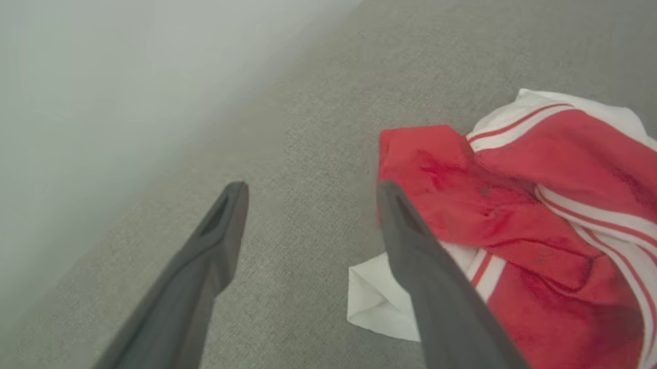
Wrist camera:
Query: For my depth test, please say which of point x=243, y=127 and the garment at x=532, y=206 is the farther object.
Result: point x=243, y=127
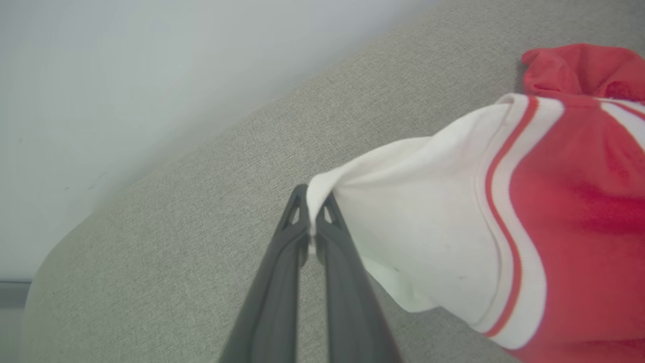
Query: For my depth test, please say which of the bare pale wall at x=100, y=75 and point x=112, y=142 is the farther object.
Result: point x=112, y=142
